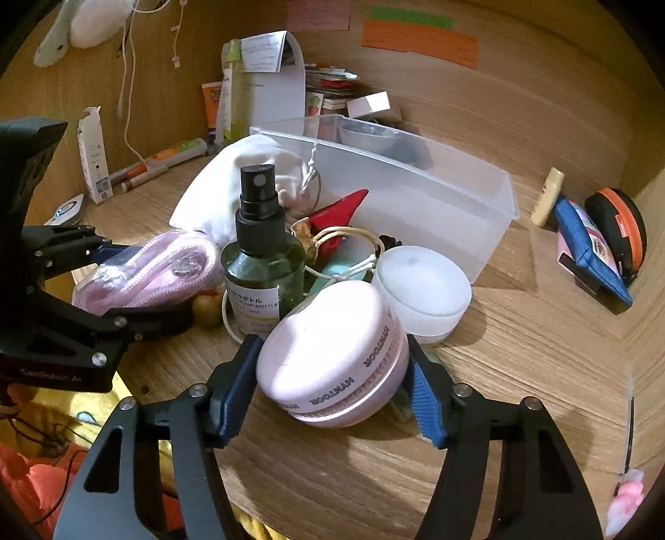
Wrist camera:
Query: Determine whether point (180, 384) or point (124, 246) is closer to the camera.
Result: Point (180, 384)
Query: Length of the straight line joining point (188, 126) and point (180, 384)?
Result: 484 millimetres
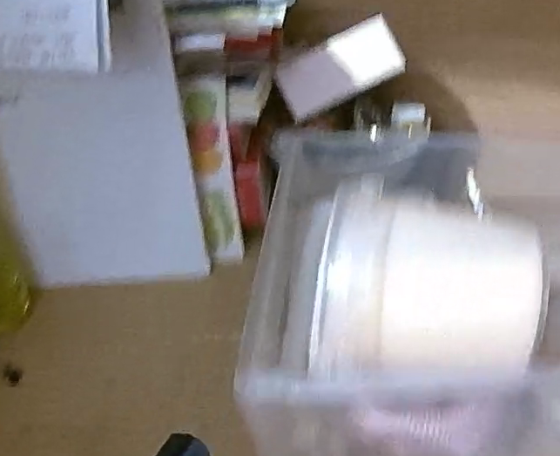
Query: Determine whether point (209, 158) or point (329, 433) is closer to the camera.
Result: Point (329, 433)
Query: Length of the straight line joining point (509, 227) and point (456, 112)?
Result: 249 millimetres
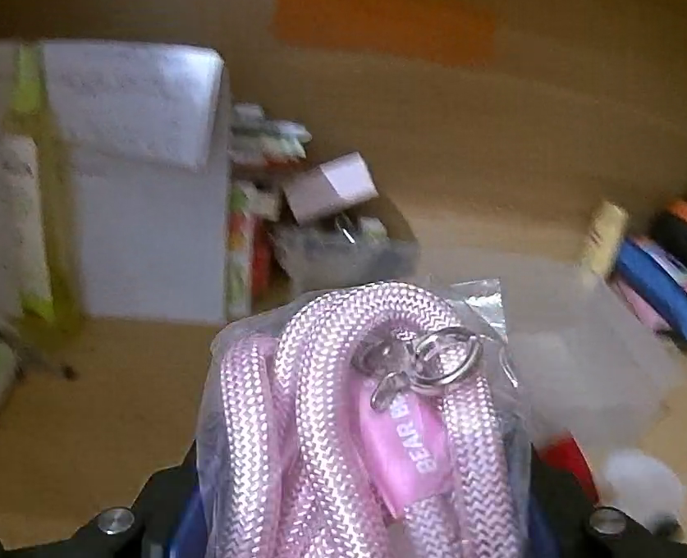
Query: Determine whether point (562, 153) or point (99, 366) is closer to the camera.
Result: Point (99, 366)
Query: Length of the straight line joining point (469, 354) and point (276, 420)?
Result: 46 millimetres
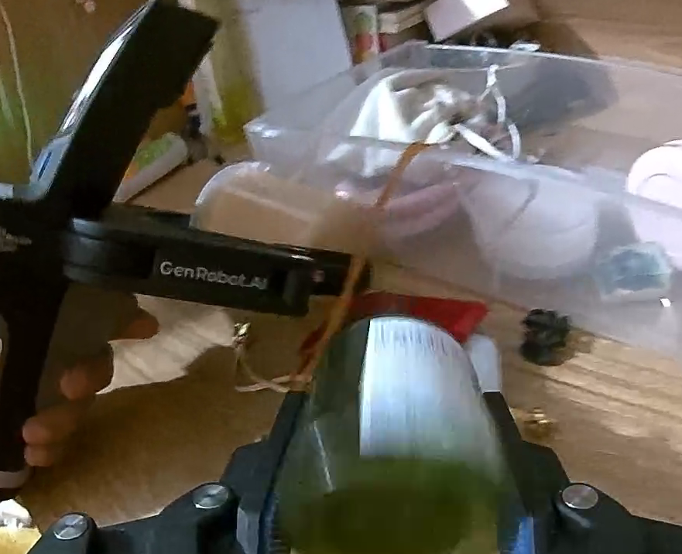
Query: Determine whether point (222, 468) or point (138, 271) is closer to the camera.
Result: Point (138, 271)
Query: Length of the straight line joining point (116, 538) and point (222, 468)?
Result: 115 millimetres
